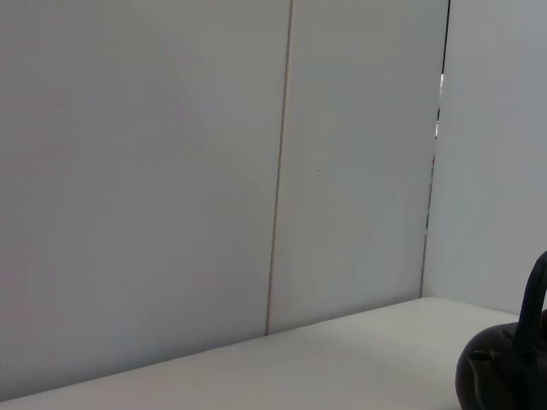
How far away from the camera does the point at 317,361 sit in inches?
22.41

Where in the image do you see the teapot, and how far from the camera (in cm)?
[504,376], 37.3 cm

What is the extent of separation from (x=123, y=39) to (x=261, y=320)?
35.9 cm

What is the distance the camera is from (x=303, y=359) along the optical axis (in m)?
0.573

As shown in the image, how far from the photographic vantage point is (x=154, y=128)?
1.658ft

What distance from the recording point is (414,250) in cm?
89.9

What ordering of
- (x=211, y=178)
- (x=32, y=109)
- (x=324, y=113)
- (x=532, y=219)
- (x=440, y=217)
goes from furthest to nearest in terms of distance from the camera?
1. (x=440, y=217)
2. (x=532, y=219)
3. (x=324, y=113)
4. (x=211, y=178)
5. (x=32, y=109)

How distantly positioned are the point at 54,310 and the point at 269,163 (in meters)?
0.287

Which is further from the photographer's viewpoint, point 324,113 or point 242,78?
point 324,113

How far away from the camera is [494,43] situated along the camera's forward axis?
2.778 ft

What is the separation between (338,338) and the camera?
25.76 inches

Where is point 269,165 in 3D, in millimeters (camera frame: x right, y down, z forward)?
(2, -50, 622)

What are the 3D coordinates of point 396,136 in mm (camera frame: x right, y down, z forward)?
(200, -111, 814)

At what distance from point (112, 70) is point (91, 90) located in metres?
0.028

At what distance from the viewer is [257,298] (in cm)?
63.3

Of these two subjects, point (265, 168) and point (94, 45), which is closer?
point (94, 45)

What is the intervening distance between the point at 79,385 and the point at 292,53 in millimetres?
428

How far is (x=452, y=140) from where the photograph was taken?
0.894m
